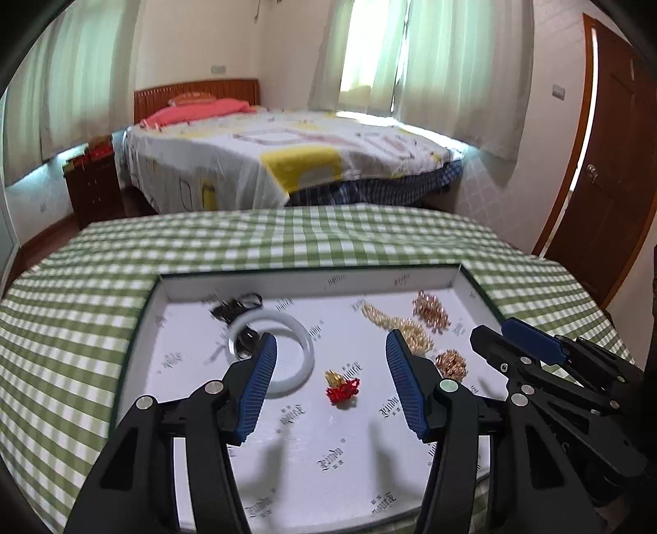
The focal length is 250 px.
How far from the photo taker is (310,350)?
0.19m

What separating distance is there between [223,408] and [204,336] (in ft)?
0.49

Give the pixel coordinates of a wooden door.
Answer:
[612, 173]

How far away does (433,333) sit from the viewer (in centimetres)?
22.9

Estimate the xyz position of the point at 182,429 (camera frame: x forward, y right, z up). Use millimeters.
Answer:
(60, -49, -50)

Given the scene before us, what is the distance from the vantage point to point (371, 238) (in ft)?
1.15

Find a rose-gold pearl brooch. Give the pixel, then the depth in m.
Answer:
(431,309), 0.238 m

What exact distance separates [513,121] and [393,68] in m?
0.87

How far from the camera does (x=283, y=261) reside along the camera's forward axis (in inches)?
11.40

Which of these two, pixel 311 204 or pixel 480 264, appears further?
pixel 311 204

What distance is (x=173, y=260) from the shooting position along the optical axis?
27.3cm

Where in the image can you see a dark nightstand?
(93, 187)

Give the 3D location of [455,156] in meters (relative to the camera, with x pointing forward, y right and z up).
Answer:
(1.289, 0.756, 0.724)

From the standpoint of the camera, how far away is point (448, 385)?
0.242ft

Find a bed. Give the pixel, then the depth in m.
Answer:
(279, 160), 0.449 m

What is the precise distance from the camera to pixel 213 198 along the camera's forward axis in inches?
22.48

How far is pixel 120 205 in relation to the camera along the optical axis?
140.1 centimetres

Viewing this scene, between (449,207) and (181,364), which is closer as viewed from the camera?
(181,364)

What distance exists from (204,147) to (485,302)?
68.1 cm

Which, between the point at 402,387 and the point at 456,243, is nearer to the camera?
the point at 402,387

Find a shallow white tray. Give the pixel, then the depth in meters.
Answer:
[311, 281], 0.241 meters

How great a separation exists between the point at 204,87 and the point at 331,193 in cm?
226.9

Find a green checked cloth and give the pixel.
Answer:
[69, 311]
